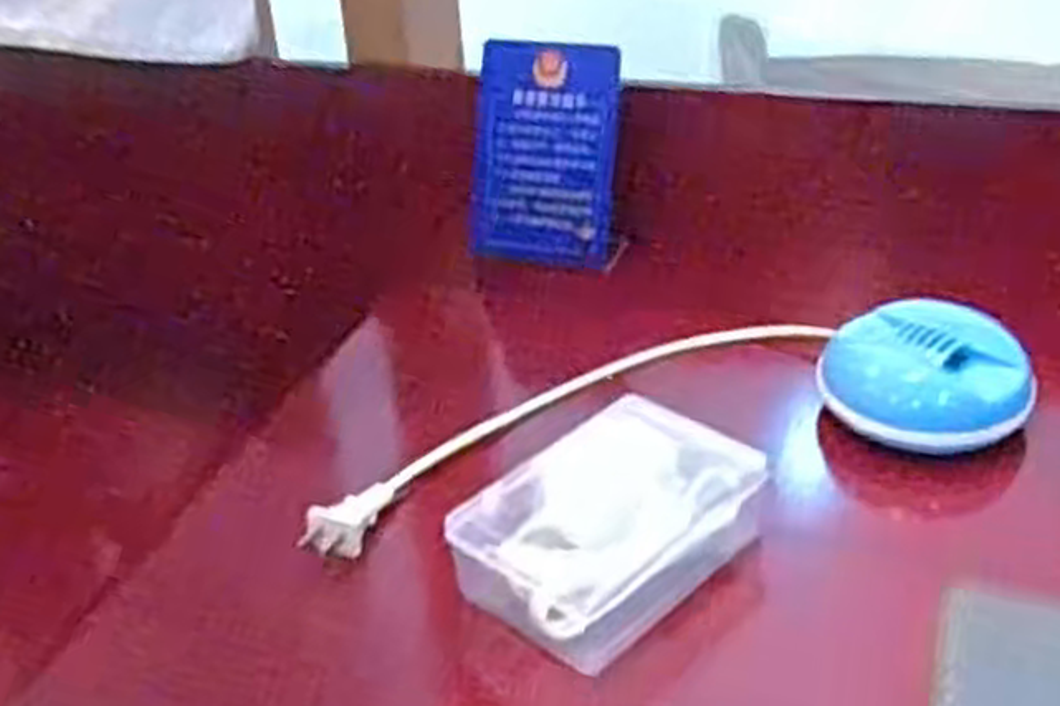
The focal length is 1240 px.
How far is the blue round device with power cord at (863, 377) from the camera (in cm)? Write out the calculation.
Edge pixels: (312, 507), (1036, 381)
True size ≈ 40.0 cm
Size in the image = √((1036 - 312)² + (507 - 381)²) = 735 px
Distance = focal length × true size / size in the image = 1240 × 40.0 / 735 = 67.5 cm
